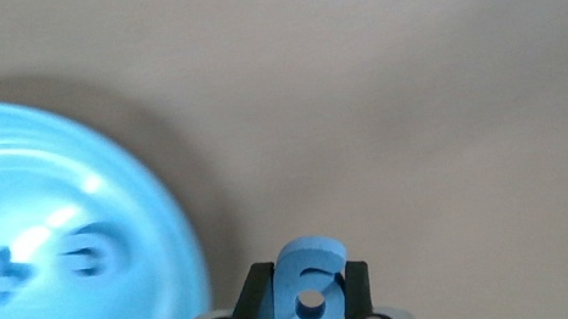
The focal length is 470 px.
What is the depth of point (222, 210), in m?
0.25
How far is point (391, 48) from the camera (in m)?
0.23
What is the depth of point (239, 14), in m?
0.23
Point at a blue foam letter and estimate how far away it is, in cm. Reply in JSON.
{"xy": [310, 287], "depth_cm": 14.6}
